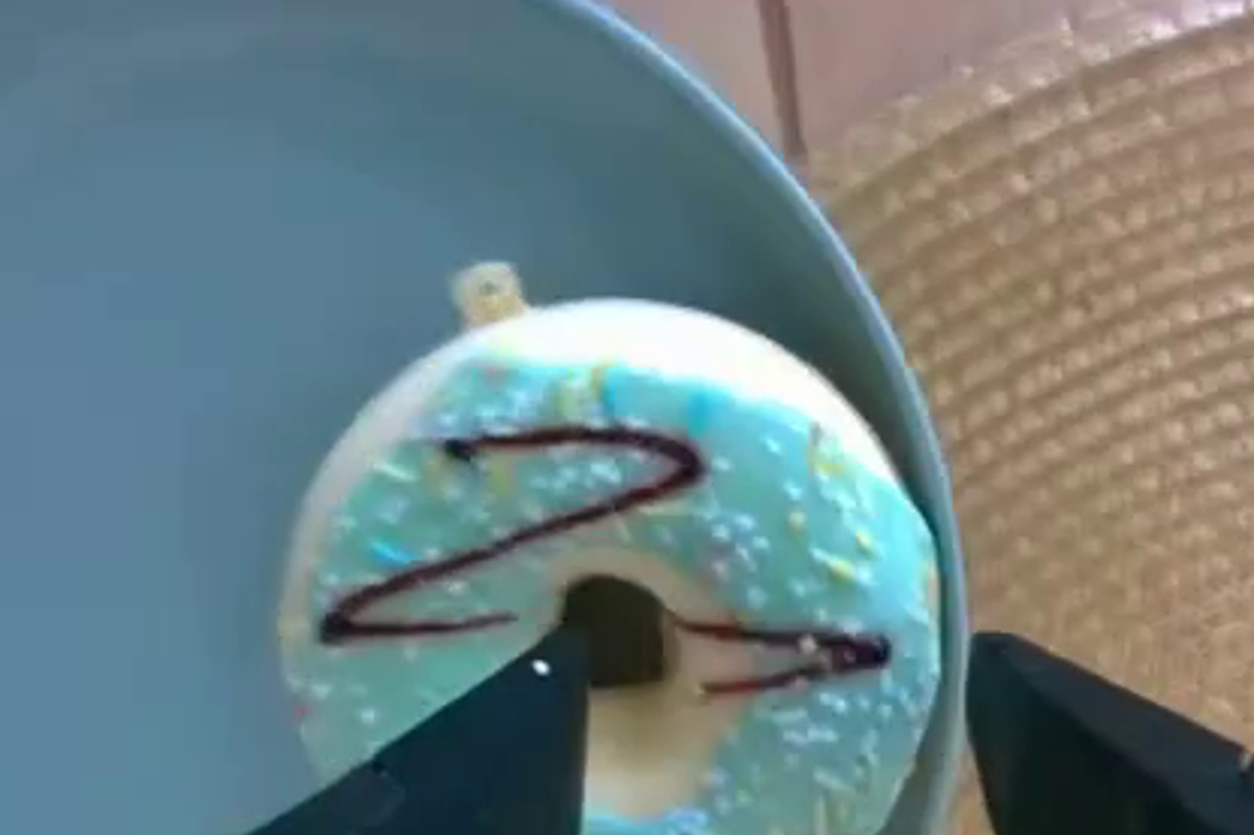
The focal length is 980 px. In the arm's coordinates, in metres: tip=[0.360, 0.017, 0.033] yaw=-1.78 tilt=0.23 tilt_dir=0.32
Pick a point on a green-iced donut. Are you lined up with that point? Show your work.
Green-iced donut: pixel (622, 634)
Where the gripper would land: (803, 671)
Offset right in the picture ≈ -0.022 m
Offset up in the picture ≈ 0.003 m
Picture right, in the arm's axes = (cos(yaw), sin(yaw)) = (cos(-1.78), sin(-1.78)) = (-0.208, -0.978)
Picture up, in the arm's axes = (-sin(yaw), cos(yaw)) = (0.978, -0.208)
Move = offset right · picture right + offset up · picture up = -0.022 · (-0.208, -0.978) + 0.003 · (0.978, -0.208) = (0.008, 0.021) m
New position = tip + move = (0.360, 0.017) + (0.008, 0.021) = (0.368, 0.038) m
Distance to move = √(0.008² + 0.021²) = 0.022 m
Lined up (within 0.02 m)? 0.022 ≥ 0.02, so no
